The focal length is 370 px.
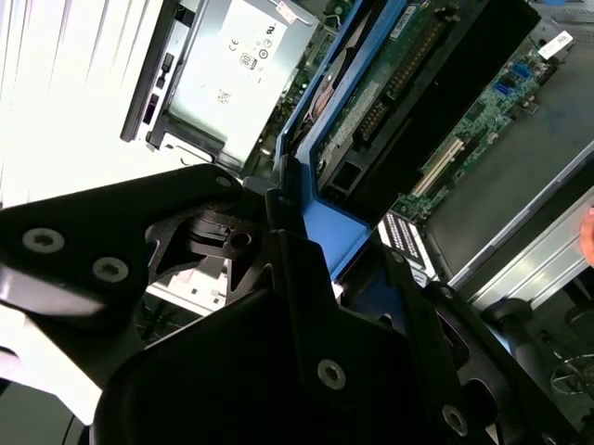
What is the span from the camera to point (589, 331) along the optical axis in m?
0.755

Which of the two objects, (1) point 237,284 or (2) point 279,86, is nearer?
(1) point 237,284

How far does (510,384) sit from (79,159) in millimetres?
552

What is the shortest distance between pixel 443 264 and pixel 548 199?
4.86 inches

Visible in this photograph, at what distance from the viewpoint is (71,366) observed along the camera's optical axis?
62 mm

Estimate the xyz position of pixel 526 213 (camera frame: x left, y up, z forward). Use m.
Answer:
(-0.203, 0.006, 0.321)

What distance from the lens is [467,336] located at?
0.109 metres

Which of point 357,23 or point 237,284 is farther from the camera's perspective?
point 357,23

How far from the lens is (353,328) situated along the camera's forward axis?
8.1 centimetres

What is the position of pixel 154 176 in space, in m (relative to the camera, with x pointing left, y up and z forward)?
(0.037, 0.012, 0.097)

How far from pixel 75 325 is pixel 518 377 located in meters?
0.107

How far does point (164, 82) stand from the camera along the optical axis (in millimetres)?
280

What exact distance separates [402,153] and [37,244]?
0.326ft

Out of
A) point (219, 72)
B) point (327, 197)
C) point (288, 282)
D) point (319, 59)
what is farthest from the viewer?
point (319, 59)

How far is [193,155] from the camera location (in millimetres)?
306

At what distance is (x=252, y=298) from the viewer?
0.083m

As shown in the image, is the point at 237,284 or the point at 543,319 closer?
the point at 237,284

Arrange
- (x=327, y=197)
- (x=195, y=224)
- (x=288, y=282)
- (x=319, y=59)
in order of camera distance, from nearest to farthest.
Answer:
(x=288, y=282), (x=195, y=224), (x=327, y=197), (x=319, y=59)

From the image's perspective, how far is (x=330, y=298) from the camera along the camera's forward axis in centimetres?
8.5

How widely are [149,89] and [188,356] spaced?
0.269 meters

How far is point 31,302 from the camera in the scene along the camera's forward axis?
0.064 m

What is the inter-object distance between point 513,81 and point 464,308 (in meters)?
0.389

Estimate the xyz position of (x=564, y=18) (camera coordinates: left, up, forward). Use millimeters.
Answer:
(-253, 191, 343)
